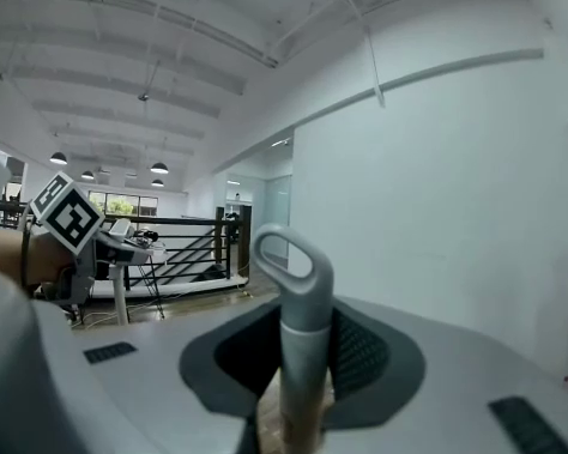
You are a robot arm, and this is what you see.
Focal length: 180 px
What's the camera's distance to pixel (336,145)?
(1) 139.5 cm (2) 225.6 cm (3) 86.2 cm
1
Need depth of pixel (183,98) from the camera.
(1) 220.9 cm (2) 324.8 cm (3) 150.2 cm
2
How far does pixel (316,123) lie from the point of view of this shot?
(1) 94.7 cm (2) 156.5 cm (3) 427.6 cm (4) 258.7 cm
2
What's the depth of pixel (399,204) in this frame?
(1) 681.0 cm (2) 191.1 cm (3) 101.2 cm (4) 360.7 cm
3
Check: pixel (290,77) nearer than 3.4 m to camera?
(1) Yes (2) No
1
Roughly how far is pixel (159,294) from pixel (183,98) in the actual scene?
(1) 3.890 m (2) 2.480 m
1
